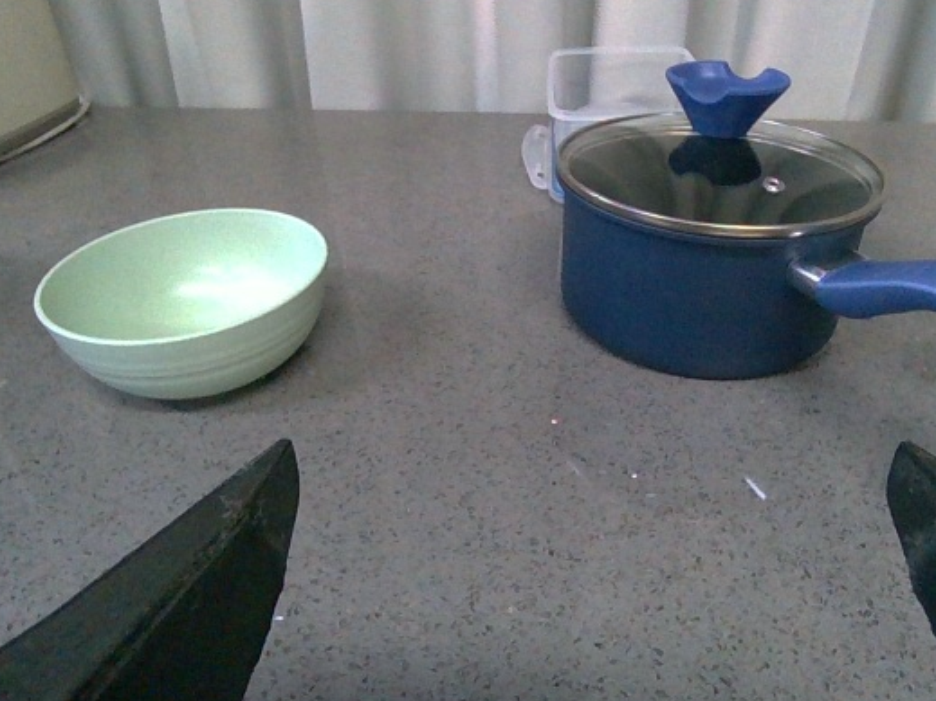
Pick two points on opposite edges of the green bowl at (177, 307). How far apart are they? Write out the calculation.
Real size ≈ 12.7 cm
Edge pixels: (35, 303), (321, 303)
Size in the image = 321 - 35 = 286 px
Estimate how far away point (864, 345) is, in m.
0.396
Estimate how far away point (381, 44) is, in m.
0.750
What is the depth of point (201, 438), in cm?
33.0
